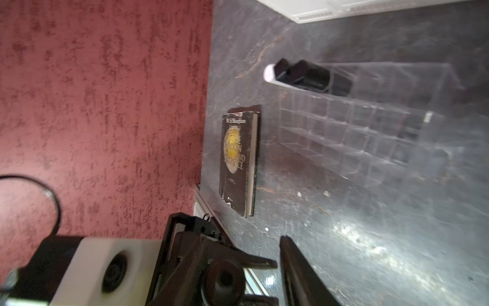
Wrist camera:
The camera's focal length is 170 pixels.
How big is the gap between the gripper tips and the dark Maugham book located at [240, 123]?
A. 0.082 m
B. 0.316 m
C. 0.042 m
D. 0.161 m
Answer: B. 0.316 m
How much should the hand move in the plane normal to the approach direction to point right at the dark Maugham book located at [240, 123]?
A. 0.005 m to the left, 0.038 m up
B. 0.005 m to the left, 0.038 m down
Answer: B. 0.005 m to the left, 0.038 m down
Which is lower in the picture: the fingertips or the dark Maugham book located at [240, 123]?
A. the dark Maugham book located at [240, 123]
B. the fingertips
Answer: B. the fingertips
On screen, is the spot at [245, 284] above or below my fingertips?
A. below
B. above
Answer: A. below
